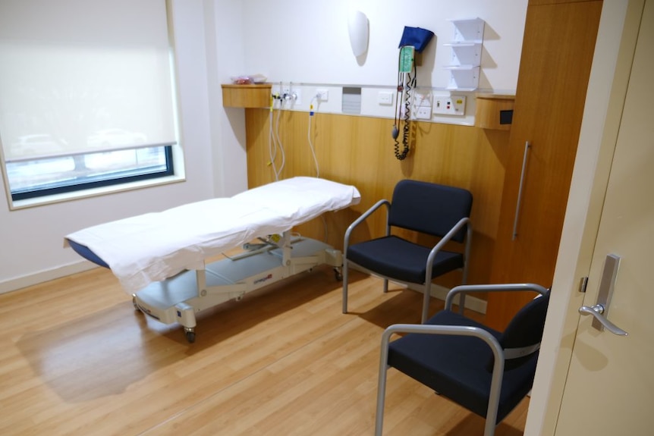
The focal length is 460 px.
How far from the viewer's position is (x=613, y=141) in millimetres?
1192

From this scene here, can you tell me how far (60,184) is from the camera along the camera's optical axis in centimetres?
354

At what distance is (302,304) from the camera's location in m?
3.15

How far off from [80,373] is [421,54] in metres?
2.75

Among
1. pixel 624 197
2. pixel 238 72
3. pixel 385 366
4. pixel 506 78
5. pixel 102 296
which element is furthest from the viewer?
pixel 238 72

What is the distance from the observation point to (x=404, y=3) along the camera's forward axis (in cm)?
299

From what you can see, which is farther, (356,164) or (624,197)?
(356,164)

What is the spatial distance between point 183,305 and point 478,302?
1.88 m

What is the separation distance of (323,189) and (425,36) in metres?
1.22

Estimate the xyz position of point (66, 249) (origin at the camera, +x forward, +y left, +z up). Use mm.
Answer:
(3477, 1982, -237)

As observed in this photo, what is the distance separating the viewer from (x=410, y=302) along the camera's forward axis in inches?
125

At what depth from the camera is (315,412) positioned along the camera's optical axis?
2.15 metres

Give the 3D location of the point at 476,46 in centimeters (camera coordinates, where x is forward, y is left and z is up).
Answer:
(270, -88, 101)

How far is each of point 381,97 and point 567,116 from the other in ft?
4.75

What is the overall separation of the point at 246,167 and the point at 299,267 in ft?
5.04

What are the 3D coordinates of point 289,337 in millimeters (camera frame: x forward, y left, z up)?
(2754, 226, -718)

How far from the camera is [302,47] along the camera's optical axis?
144 inches

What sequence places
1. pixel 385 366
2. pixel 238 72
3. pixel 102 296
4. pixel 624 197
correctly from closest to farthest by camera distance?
pixel 624 197
pixel 385 366
pixel 102 296
pixel 238 72

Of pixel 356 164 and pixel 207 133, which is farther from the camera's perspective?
pixel 207 133

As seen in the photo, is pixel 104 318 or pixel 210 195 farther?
pixel 210 195

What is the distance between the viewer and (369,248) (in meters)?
2.87

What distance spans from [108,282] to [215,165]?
4.67ft

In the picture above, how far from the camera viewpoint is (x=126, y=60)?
3.56 metres
